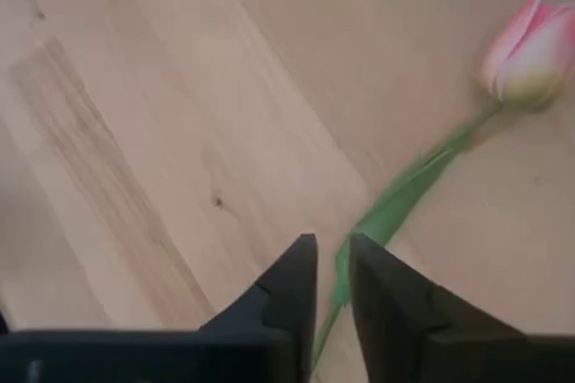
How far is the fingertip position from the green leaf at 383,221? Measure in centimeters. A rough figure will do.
The distance separating the green leaf at 383,221 from the fingertips is 8 centimeters.

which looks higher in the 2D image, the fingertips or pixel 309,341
In the 2D image, the fingertips appear higher than pixel 309,341.

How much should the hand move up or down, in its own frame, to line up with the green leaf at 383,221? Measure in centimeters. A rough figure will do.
The up/down offset of the green leaf at 383,221 from the tool axis, in the gripper's own frame, is 2 centimeters down.

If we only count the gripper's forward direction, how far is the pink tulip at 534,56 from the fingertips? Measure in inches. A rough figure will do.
The along-axis distance from the fingertips to the pink tulip at 534,56 works out to 3 inches.

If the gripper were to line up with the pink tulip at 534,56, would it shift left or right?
From the hand's current position, the pink tulip at 534,56 is to the right.

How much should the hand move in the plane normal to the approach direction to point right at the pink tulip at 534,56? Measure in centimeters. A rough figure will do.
To center the pink tulip at 534,56 on the tool axis, the gripper moves 9 centimeters to the right and 5 centimeters up.

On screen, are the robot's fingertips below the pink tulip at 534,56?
Yes.

